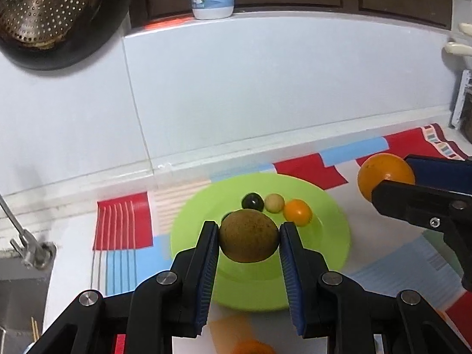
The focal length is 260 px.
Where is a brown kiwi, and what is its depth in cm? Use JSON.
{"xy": [249, 234], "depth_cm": 10.9}
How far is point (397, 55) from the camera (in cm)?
41.4
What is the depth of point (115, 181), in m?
0.369
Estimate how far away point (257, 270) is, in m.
0.278
